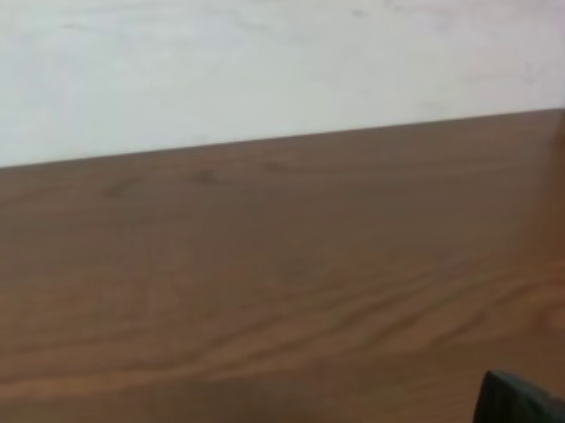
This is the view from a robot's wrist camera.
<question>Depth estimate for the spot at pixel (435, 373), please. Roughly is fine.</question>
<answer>321 millimeters</answer>
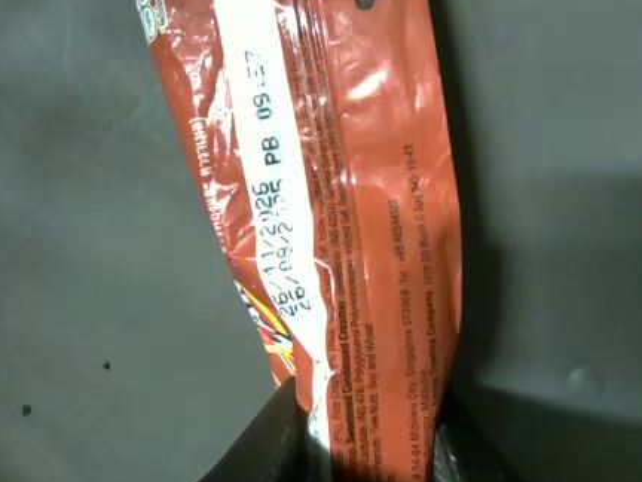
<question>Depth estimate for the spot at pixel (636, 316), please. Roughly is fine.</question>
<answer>82 millimeters</answer>
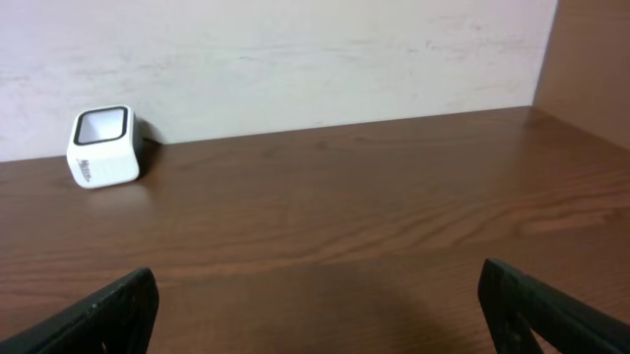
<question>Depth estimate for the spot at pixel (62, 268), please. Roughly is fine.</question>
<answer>332 millimeters</answer>
